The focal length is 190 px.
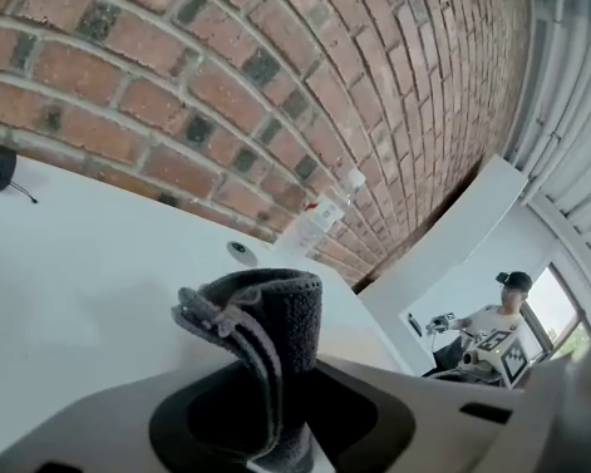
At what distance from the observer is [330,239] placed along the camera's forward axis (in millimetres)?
598

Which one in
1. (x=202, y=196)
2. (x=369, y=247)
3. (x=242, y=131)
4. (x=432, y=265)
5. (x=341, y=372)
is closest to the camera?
(x=341, y=372)

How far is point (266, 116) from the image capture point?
10.26 inches

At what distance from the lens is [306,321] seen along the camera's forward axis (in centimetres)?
8.1

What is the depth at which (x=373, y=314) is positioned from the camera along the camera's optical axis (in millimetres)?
1033

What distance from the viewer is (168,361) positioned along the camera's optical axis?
0.099 m

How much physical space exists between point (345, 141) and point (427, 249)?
0.935 meters

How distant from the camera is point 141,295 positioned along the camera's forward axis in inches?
4.76

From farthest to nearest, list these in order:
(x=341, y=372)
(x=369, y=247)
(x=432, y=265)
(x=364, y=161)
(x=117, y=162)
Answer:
(x=432, y=265) > (x=369, y=247) > (x=364, y=161) > (x=117, y=162) > (x=341, y=372)

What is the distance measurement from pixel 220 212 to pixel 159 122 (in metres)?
0.174

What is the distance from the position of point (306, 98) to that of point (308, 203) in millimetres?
218

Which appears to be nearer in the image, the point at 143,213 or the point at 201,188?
the point at 143,213

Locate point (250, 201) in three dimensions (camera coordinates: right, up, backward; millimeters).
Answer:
(-83, 67, -347)

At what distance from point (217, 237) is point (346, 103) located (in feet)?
1.065

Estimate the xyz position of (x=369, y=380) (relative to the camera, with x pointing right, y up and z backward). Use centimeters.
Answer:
(3.3, -5.9, -6.4)

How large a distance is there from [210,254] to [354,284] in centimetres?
107.4

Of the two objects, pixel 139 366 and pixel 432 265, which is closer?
pixel 139 366

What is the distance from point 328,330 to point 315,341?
25.4 centimetres

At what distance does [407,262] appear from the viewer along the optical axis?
1.026 m

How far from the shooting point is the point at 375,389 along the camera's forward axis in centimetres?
5.7

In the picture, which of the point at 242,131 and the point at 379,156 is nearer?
the point at 242,131

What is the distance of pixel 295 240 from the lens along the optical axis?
1.188ft

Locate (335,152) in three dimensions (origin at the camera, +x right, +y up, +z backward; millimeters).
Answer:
(83, 172, -377)
